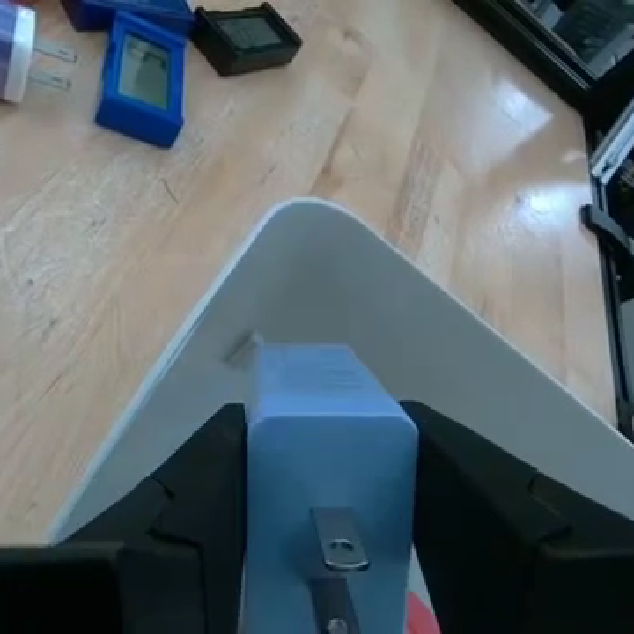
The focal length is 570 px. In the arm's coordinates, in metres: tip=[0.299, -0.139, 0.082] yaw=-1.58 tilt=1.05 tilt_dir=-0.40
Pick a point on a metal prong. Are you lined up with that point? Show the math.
Metal prong: at (337, 546)
Where the gripper would land if lowered vertically: (319, 422)
Offset right in the picture ~ -0.006 m, after correcting for the viewing angle (in raw pixels, the point is right of the landing spot)
Offset up in the picture ~ -0.025 m
Picture right, in the arm's axes = (cos(yaw), sin(yaw)) = (cos(-1.58), sin(-1.58)) = (-0.009, -1.000)
Picture up, in the arm's axes = (-sin(yaw), cos(yaw)) = (1.000, -0.009)
Move = offset right * picture right + offset up * picture up = -0.006 * (-0.009, -1.000) + (-0.025) * (1.000, -0.009) = (-0.025, 0.006) m
Target = tip + move = (0.299, -0.139) + (-0.025, 0.006) = (0.274, -0.133) m
Distance to move = sqrt((-0.025)**2 + 0.006**2) = 0.026 m
Lined up (within 0.02 m)? 0.026 >= 0.02, so no
